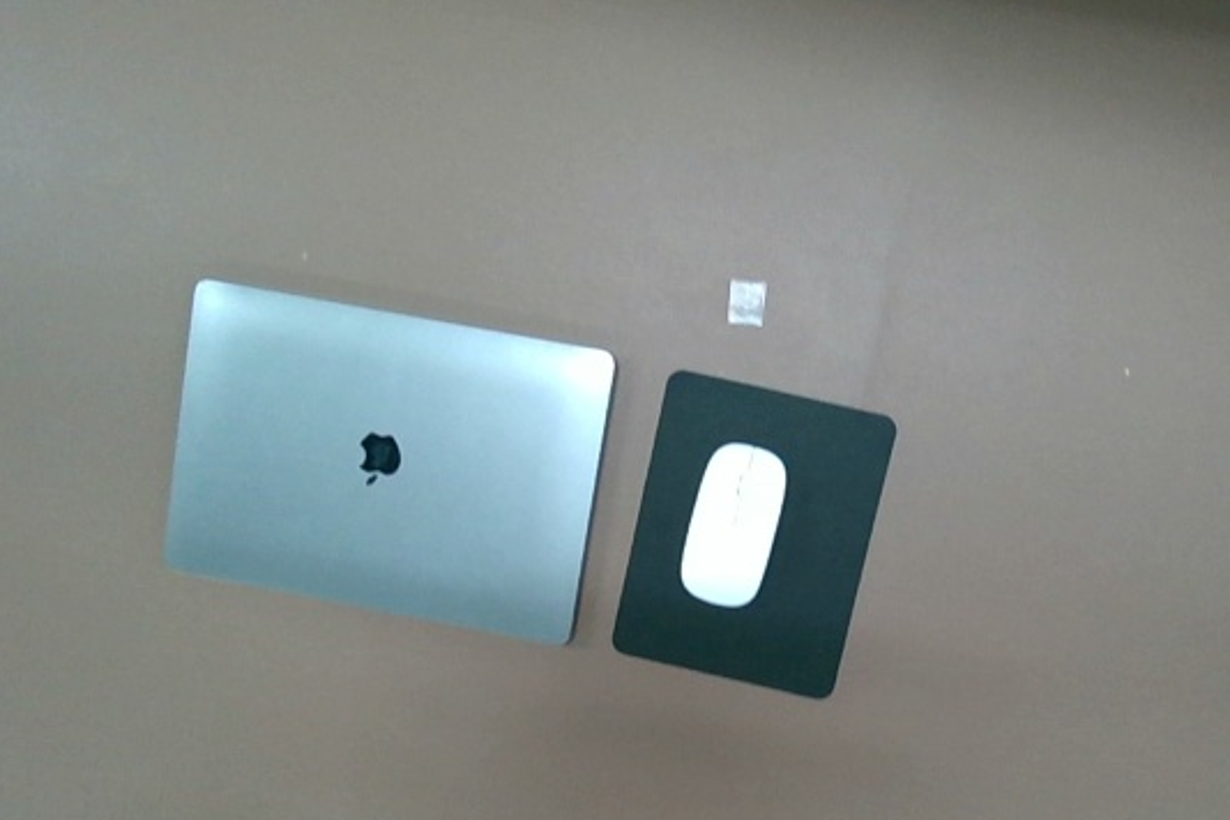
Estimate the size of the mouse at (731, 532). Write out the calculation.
Actual span ≈ 11.8 cm
Opposite edges: (712, 605), (755, 444)
Span in the image = sqrt((755 - 712)^2 + (605 - 444)^2) = 167 px
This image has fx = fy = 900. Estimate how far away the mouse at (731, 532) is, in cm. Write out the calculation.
Distance from the camera = focal length * actual span / span in the image = 900 * 11.8 / 167 = 63.6 cm
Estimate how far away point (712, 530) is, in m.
0.632
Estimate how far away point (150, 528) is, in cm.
65.0
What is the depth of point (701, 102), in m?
0.603
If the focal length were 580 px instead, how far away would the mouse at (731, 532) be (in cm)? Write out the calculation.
Distance from the camera = focal length * actual span / span in the image = 580 * 11.8 / 167 = 41.0 cm
